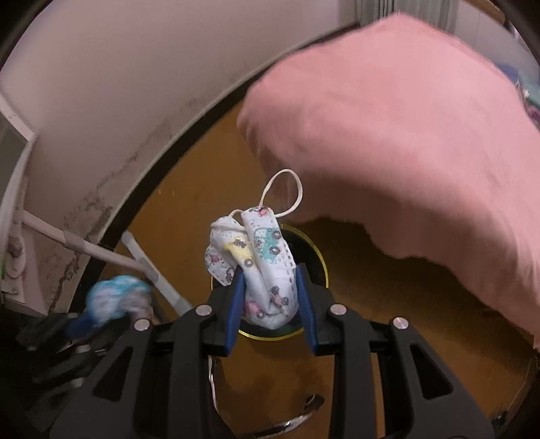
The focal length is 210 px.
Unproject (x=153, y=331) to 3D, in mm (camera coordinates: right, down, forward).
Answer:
(-44, 41, 61)

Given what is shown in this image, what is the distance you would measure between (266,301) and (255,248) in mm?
30

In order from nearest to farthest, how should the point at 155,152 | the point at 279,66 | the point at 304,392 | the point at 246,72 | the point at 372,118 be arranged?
the point at 372,118 → the point at 279,66 → the point at 304,392 → the point at 155,152 → the point at 246,72

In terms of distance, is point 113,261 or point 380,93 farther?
point 113,261

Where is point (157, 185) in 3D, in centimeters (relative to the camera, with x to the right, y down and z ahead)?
(-52.9, -16.7, 85.5)

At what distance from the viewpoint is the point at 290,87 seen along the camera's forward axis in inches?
13.70

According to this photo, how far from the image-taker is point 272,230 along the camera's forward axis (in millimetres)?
123

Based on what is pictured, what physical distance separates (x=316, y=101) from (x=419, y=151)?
196 mm

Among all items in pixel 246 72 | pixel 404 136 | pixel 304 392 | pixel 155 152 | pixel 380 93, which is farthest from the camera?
pixel 246 72

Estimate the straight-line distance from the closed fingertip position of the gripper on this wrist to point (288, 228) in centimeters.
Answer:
30.1

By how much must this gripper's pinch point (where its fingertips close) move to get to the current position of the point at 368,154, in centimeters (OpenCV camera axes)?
(13.7, -13.2, 13.5)

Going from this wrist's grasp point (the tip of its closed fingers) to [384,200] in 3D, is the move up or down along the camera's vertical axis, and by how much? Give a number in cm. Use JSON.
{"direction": "up", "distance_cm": 6.7}

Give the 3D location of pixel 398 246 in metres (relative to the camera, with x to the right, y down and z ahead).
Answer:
(0.238, 0.047, 0.335)

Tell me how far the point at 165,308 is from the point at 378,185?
734mm

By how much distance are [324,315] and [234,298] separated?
3.9 centimetres

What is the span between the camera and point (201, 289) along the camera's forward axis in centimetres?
64.2

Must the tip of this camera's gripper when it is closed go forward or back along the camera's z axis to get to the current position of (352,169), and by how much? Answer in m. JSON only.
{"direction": "forward", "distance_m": 0.146}

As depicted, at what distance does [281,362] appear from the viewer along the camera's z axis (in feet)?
1.72

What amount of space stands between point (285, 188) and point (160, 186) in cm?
69.8

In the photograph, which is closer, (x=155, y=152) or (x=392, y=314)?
(x=392, y=314)

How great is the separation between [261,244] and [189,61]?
36.00 inches

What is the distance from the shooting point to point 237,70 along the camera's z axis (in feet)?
2.81

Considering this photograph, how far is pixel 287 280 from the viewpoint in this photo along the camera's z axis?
0.11 metres

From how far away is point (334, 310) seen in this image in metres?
0.07

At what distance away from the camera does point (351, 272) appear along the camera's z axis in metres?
0.59

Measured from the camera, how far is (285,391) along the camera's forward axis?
0.48 meters

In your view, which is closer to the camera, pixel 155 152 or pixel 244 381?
pixel 244 381
